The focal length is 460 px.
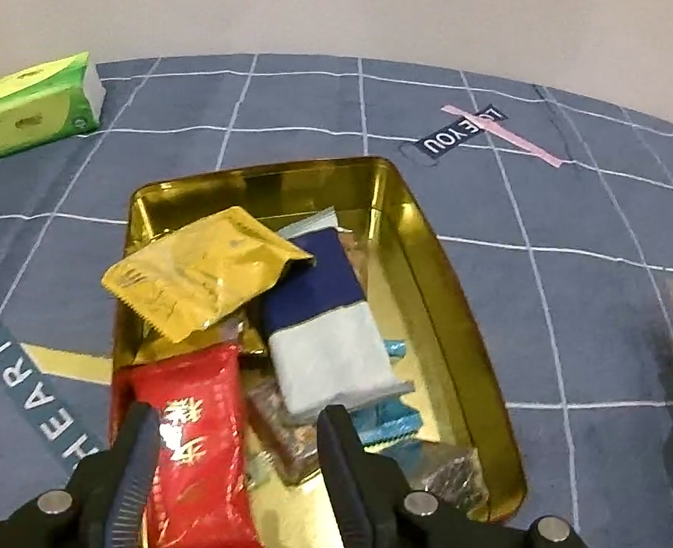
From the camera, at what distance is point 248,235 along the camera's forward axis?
0.790 feet

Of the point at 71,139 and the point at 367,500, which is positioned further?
the point at 71,139

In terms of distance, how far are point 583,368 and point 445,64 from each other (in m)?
0.400

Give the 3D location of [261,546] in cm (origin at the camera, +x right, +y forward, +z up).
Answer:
(-2.7, 17.3, -11.8)

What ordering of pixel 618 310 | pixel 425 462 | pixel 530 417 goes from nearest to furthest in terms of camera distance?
pixel 425 462
pixel 530 417
pixel 618 310

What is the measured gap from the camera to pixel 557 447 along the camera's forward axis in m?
0.232

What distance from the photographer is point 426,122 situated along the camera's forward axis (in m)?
0.429

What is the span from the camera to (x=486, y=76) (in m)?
0.517

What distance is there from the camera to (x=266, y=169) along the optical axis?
294 mm

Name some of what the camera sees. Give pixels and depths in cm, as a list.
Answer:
- yellow pack (200, 271): 21.7 cm
- blue-white pack (323, 328): 22.3 cm
- red pack (200, 471): 18.5 cm

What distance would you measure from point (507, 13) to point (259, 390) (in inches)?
19.88

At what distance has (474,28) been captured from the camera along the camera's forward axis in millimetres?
480

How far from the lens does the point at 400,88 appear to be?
47.3 centimetres

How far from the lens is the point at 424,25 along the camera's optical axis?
484mm

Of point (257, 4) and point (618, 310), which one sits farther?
point (257, 4)

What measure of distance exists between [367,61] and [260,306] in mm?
394

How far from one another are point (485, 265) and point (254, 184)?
0.169 metres

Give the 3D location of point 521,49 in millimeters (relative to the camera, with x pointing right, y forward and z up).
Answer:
(242, 492, 272)
